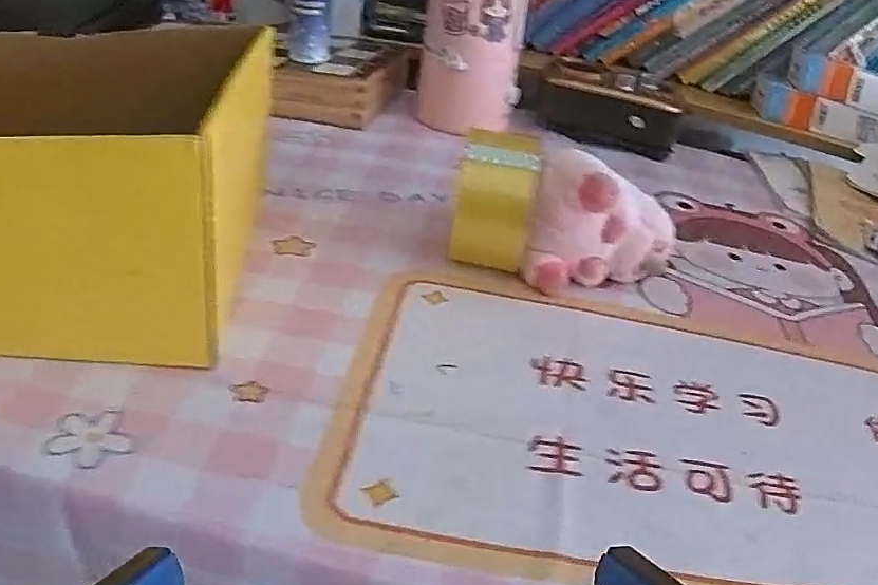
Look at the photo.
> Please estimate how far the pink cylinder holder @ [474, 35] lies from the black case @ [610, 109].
14.3 centimetres.
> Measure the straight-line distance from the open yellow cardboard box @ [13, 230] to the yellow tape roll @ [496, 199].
24.9 centimetres.
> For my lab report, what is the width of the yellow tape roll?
4.4 centimetres.
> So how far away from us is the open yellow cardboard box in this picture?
32.3 centimetres.
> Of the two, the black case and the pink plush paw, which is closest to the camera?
The pink plush paw.
